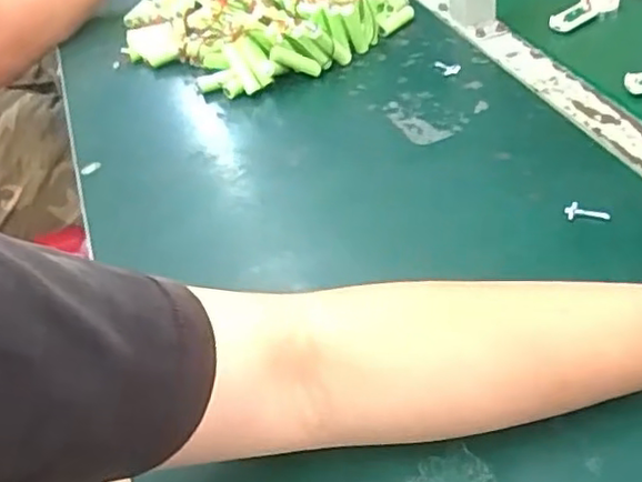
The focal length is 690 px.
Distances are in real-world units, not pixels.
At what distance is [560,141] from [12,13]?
629 millimetres

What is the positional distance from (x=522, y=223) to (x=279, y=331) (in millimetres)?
232

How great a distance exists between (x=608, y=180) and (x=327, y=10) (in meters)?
0.35

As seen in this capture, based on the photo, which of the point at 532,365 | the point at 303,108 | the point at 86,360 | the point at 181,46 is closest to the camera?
the point at 86,360

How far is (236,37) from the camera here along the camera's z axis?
2.346 ft

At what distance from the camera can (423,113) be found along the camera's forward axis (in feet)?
2.03

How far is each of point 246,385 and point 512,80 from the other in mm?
432

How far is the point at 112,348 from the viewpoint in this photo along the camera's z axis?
0.887 feet

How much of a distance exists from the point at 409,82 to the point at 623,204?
266 mm

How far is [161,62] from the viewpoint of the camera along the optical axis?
0.77 metres

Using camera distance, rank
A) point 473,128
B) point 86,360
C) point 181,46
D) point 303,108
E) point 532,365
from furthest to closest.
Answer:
point 181,46, point 303,108, point 473,128, point 532,365, point 86,360

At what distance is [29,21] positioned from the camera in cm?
83.7

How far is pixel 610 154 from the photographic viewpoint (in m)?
0.52

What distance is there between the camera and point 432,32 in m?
0.74

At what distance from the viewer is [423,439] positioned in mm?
349

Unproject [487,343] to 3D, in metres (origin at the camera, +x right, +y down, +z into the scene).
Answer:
(0.085, 0.053, 0.343)

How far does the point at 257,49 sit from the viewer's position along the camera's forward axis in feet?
2.31

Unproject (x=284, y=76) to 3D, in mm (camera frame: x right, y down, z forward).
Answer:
(-33, -161, 697)

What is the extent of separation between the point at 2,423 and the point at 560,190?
0.40 meters

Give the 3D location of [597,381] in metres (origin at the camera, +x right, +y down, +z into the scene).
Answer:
(0.144, 0.073, 0.341)

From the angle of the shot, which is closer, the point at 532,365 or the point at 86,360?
the point at 86,360

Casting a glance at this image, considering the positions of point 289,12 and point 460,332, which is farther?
point 289,12

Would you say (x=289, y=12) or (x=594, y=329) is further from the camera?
(x=289, y=12)
